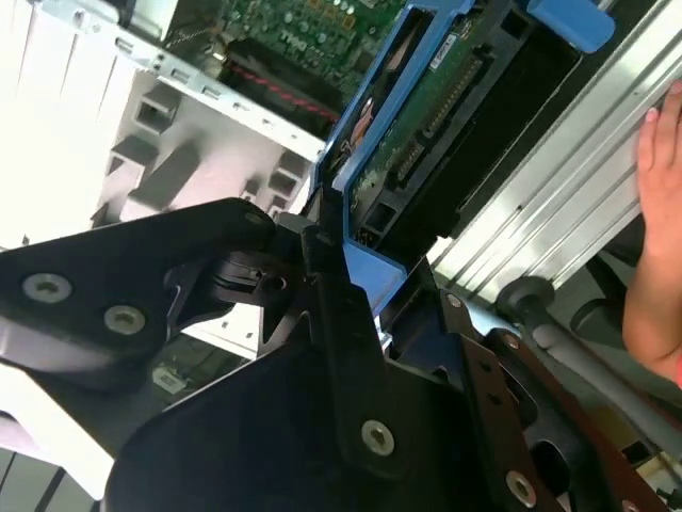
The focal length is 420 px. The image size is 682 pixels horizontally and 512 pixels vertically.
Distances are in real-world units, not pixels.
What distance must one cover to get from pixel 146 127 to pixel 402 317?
1.265 ft

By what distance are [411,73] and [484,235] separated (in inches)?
17.52

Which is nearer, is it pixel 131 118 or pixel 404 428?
pixel 404 428

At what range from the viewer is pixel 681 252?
0.515 meters

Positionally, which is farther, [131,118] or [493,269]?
[493,269]

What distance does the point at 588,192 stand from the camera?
521 mm

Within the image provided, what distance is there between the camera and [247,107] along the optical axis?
0.290m

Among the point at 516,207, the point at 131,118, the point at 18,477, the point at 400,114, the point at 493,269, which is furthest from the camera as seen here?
the point at 18,477

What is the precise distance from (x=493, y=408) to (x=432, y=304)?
4.6 centimetres

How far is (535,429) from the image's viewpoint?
102 mm

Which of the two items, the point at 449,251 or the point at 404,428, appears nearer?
the point at 404,428

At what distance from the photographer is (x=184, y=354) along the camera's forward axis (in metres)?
1.787

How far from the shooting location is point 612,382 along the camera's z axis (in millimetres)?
500

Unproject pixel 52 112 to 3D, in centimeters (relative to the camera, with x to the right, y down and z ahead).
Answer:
(-31.3, -15.3, 45.6)

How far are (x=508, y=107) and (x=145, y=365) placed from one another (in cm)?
10.3

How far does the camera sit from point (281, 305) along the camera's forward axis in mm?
114

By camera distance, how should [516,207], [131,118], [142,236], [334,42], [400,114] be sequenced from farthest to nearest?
[516,207]
[131,118]
[334,42]
[400,114]
[142,236]

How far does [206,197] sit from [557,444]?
18.57 inches

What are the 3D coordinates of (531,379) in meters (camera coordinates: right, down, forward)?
(0.051, 0.033, 0.111)

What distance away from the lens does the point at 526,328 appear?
0.573 metres

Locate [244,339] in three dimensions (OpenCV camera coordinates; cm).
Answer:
(-14.4, 13.2, 64.1)

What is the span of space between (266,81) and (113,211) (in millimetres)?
325

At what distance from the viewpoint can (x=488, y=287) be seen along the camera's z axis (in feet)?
1.957
